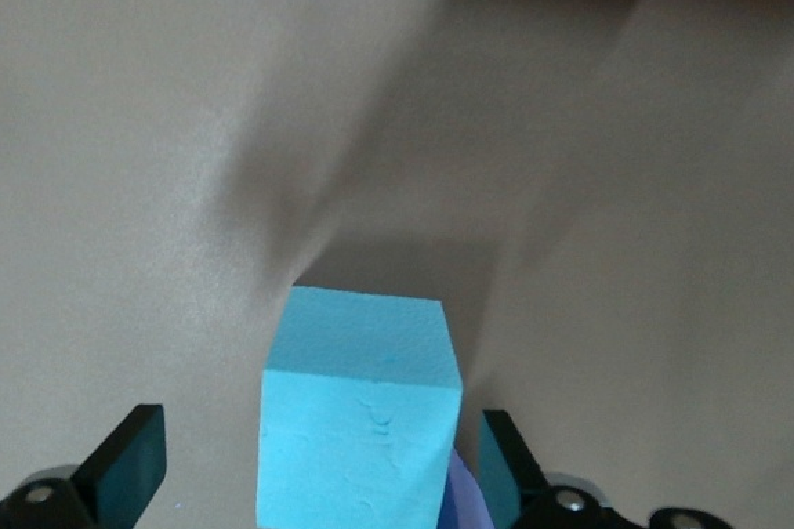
Distance from the claw tips to the light blue block located at (362,387) is estimated at 1 inch.
